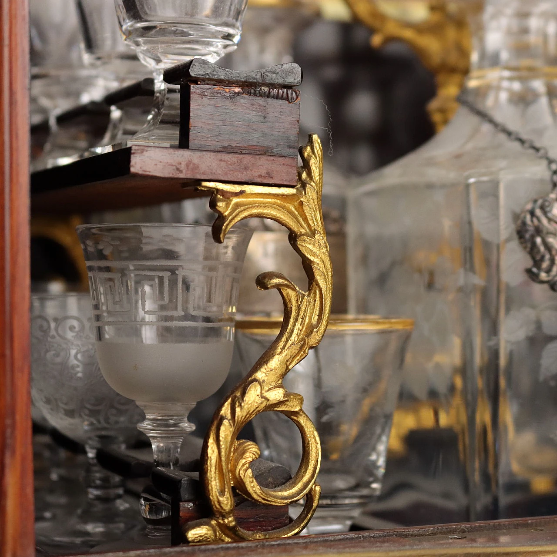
<question>The dark wood plank at (149, 179) further away than the crystal goblet at (80, 411)?</question>
<answer>no</answer>
<question>Please estimate how far the crystal goblet at (80, 411) lies from the dark wood plank at (149, 179). [cm]</question>
<answer>approx. 15.9 centimeters</answer>
<question>In this picture, how far from the camera is the point at (402, 239)? [cm]</question>
<answer>approx. 67.2 centimeters</answer>
<question>Depth estimate for the glass tumbler at (336, 407), please. [cm]</question>
<answer>approx. 56.3 centimeters</answer>
<question>For this image, determine the depth of the red-brown wood block at (241, 119). [cm]</question>
<answer>approx. 47.8 centimeters</answer>
<question>Is the distance from the camera to the point at (471, 97) smaller than the distance from the camera to the ornate gold leaf ornament at (274, 361)?</question>
<answer>no</answer>
